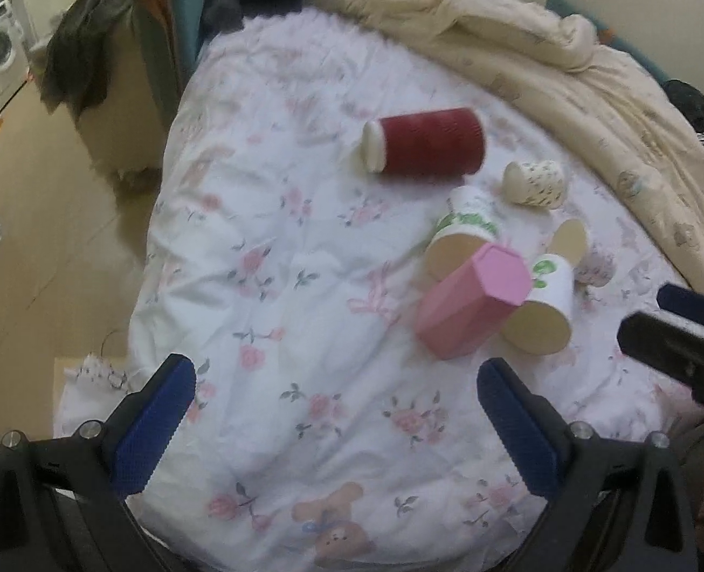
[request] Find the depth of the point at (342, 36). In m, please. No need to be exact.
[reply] about 0.53 m
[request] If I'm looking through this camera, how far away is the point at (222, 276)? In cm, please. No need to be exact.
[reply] about 24 cm
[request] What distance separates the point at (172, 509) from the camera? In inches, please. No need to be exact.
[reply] about 6 in
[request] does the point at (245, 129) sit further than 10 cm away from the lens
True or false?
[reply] true
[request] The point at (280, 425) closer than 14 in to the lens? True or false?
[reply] true
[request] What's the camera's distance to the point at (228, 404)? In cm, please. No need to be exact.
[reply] about 20 cm
